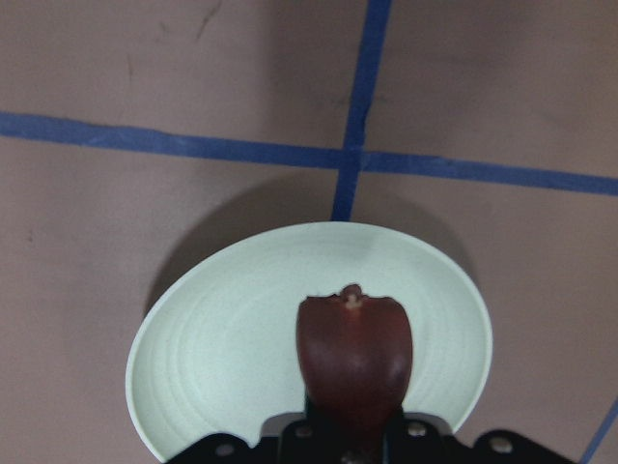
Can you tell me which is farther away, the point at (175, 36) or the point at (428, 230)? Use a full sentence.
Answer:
For the point at (175, 36) versus the point at (428, 230), the deeper object is the point at (428, 230).
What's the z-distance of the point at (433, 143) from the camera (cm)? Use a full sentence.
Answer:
The distance from the camera to the point at (433, 143) is 21.7 cm.
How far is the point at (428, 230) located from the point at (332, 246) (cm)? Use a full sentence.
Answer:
The estimated distance from the point at (332, 246) to the point at (428, 230) is 5.4 cm.
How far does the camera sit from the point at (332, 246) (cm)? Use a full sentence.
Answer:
The range from the camera to the point at (332, 246) is 22.8 cm.
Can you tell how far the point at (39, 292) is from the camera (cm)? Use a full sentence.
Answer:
The distance between the lens and the point at (39, 292) is 22.3 cm.
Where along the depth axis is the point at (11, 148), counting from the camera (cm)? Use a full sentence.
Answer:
The distance between the lens and the point at (11, 148) is 19.1 cm.
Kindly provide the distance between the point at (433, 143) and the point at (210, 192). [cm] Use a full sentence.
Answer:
Between the point at (433, 143) and the point at (210, 192), the distance is 11.0 cm.
